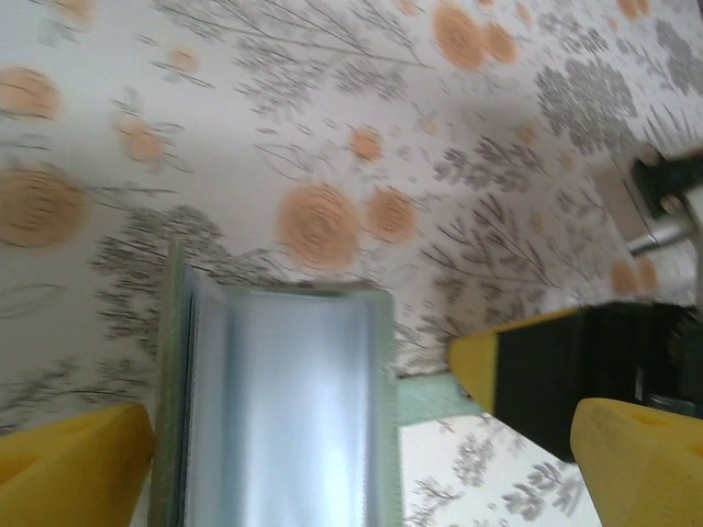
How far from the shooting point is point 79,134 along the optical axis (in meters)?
0.150

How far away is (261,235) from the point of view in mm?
179

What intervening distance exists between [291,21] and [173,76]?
70mm

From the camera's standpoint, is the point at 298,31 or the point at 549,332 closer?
the point at 549,332

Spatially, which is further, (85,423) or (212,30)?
(212,30)

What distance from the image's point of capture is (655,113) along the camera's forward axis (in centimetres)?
41.5

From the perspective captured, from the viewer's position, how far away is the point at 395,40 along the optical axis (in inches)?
9.53

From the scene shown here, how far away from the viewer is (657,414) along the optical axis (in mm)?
81

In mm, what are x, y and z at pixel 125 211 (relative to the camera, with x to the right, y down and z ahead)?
(-83, -19, 153)

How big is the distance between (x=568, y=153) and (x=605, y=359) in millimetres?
208

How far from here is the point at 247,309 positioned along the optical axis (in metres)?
0.158

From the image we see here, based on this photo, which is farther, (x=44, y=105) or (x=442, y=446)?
(x=442, y=446)

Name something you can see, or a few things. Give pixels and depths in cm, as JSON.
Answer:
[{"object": "wallet", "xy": [352, 473], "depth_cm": 16.9}]

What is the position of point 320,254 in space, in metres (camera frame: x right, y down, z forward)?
(-0.016, -0.004, 0.192)

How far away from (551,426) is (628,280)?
22.0 centimetres

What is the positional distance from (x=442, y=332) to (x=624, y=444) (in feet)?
0.470

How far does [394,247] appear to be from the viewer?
21.4 centimetres

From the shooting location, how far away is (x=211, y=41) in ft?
0.599
